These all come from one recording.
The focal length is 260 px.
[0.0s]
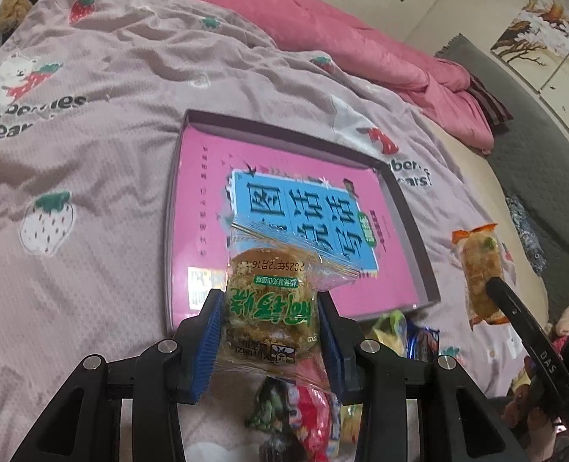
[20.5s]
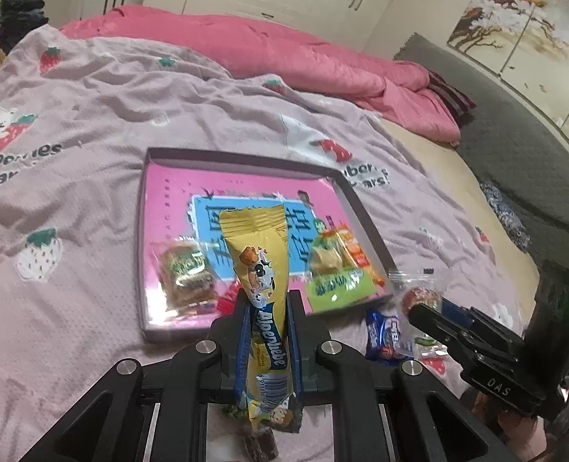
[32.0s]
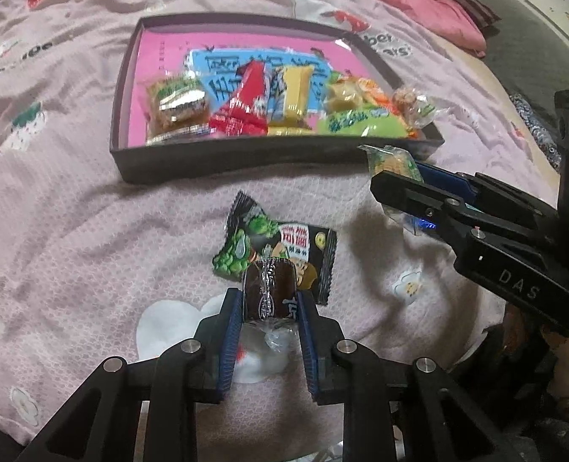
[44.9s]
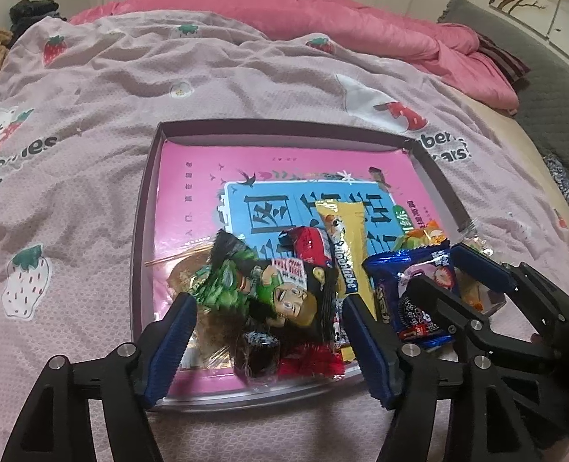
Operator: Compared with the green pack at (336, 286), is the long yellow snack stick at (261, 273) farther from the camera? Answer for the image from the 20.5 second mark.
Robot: nope
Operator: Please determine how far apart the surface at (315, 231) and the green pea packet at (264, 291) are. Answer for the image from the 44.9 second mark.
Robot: Close to 7.2 centimeters.
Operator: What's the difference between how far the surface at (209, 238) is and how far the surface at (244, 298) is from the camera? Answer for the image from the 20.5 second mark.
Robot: I'd say 16.4 centimeters.
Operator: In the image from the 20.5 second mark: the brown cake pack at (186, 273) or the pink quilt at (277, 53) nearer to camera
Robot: Closer: the brown cake pack
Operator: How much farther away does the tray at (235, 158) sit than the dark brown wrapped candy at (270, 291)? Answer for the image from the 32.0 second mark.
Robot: About 5.5 centimeters.
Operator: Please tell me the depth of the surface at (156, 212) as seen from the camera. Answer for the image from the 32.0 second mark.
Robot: The surface at (156, 212) sits about 14.6 centimeters away.
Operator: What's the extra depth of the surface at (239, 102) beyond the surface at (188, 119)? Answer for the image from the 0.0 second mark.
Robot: Looks like 7.7 centimeters.
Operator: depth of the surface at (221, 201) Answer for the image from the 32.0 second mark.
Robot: I'd say 16.2 centimeters.
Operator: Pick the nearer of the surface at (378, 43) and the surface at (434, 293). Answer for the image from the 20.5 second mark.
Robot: The surface at (434, 293), I think.
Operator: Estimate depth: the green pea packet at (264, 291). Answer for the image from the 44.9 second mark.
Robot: The green pea packet at (264, 291) sits about 11.8 centimeters away.
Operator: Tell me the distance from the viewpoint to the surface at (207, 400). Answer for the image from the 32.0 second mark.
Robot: Close to 6.4 centimeters.
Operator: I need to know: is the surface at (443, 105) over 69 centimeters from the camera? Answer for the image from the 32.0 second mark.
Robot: nope
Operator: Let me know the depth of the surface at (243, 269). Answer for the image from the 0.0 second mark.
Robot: 11.0 centimeters.
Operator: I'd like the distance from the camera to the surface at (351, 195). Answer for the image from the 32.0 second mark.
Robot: 19.9 centimeters, roughly.
